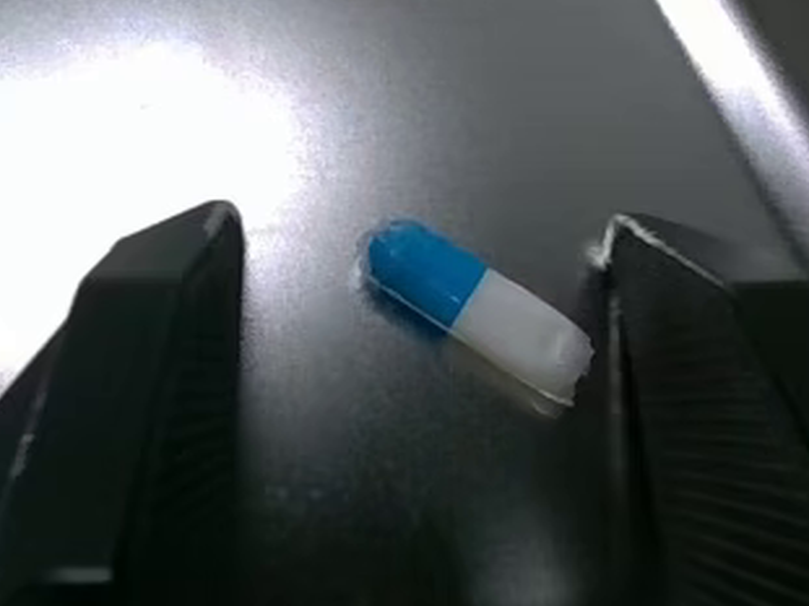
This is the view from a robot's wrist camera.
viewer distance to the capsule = 10.0 centimetres
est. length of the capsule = 2.4 centimetres
